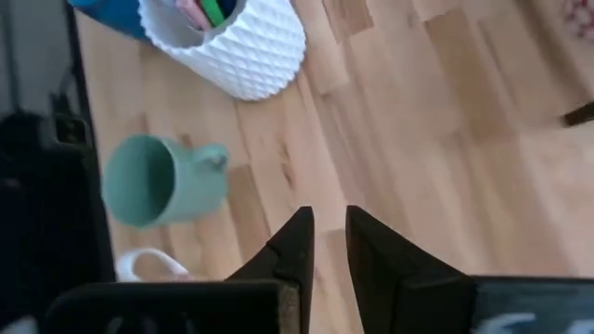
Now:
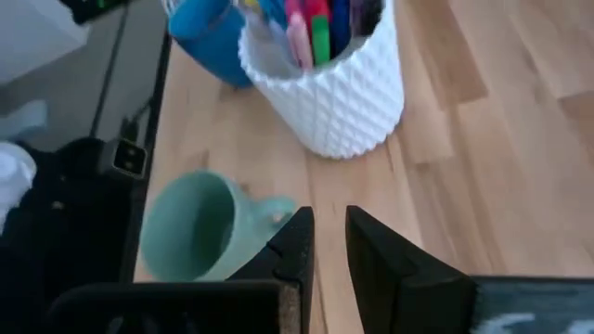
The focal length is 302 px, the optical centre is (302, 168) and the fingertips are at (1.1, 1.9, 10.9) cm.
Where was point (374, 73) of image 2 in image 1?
[262, 27]
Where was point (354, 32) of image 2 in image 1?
out of view
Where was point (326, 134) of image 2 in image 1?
[240, 84]
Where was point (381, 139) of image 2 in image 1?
[291, 77]
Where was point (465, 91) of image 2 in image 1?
[355, 23]
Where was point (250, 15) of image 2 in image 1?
out of view
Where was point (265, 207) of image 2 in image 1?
[204, 154]
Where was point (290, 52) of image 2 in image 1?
[188, 20]
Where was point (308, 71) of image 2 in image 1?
[207, 36]
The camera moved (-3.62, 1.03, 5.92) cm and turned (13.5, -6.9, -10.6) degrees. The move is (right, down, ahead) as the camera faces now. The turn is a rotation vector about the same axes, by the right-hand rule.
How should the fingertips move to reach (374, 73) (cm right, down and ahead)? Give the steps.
Match in image 1: (262, 27)
Lens distortion: small
With the camera's turn undone = (262, 27) rotated by (-13.5, 6.9, 10.6) degrees = (318, 105)
Parallax in x = 318 − 374 = -56 px
Pixels from centre = 318 − 302 = 16 px
Depth = (focal length × move right − pixels from centre × move ahead) / parallax = (302 × (-3.62) − 16 × 5.92) / (-56) = (-1093.24 − 94.72) / (-56) = -1187.96 / (-56) = 21.2 cm
Right of the camera = (x − centre x) × depth / focal length = (374 − 302) × 21.2 / 302 = 5.1 cm
Down from the camera = (y − centre y) × depth / focal length = (73 − 168) × 21.2 / 302 = -6.7 cm
Offset = (right, down, depth) − fingertips = (5.1, -6.7, 21.2) − (1.1, 1.9, 10.9) = (4.0, -8.6, 10.3) cm
Would the fingertips close on that exact spot? no
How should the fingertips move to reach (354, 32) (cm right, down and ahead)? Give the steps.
Match in image 1: out of view, so can't triangulate
Depth ≈ 21.6 cm
Right of the camera = (x − centre x) × depth / focal length = (354 − 302) × 21.6 / 302 = 3.7 cm
Down from the camera = (y − centre y) × depth / focal length = (32 − 168) × 21.6 / 302 = -9.7 cm
Offset = (right, down, depth) − fingertips = (3.7, -9.7, 21.6) − (1.1, 1.9, 10.9) = (2.6, -11.6, 10.7) cm
Would the fingertips close on that exact spot? no
